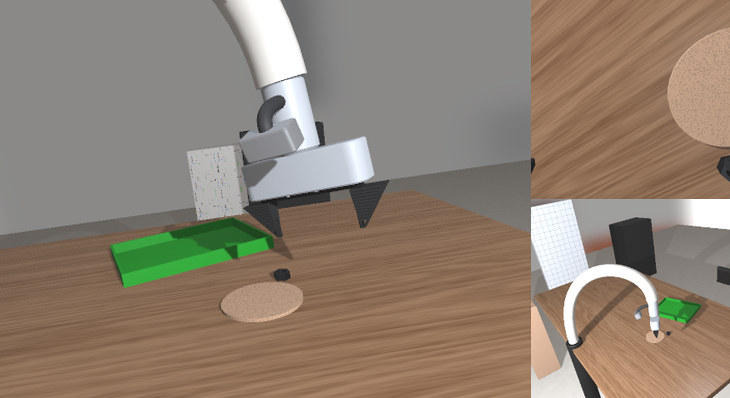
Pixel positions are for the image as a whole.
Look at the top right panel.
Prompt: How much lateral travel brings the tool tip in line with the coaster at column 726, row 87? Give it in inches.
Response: The lateral move that lines the hand up with the coaster at column 726, row 87 is 3.3 inches to the right.

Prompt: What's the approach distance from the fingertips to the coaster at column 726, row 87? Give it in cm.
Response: The fingertips would draw even with the coaster at column 726, row 87 after a forward move of 7.0 centimeters.

